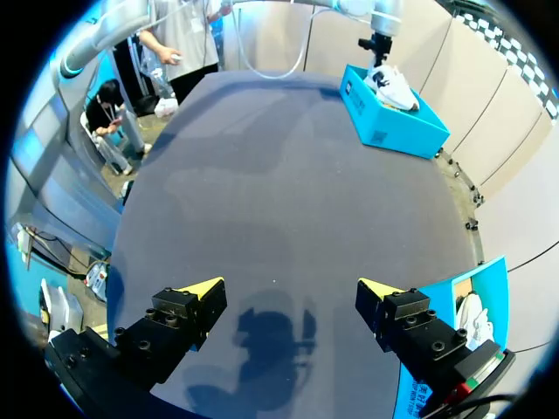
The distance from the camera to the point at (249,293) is 0.286m.
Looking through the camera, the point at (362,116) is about 0.462m away.
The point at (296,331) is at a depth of 0.263m.
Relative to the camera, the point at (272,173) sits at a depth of 0.402m.
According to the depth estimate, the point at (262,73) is 0.687m from the camera.
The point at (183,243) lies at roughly 0.311m from the camera.
